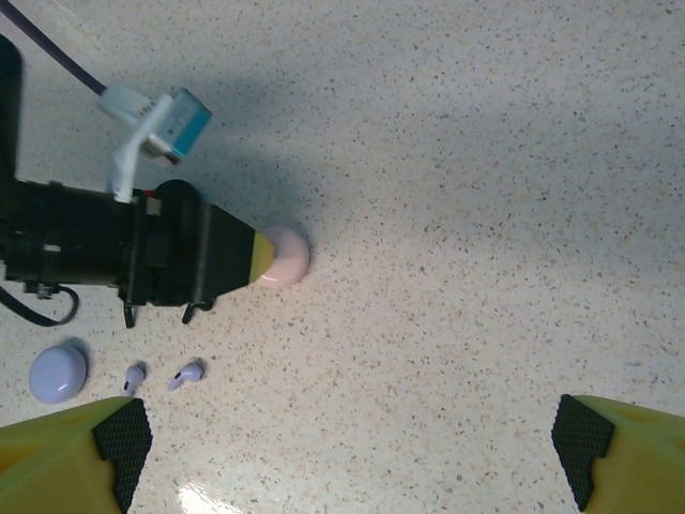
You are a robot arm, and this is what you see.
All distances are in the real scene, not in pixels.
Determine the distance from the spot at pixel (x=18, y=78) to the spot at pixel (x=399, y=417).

289 mm.

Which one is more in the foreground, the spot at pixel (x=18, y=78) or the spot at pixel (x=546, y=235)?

The spot at pixel (x=18, y=78).

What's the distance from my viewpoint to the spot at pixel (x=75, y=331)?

380 mm.

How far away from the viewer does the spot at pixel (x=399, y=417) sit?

294 mm.

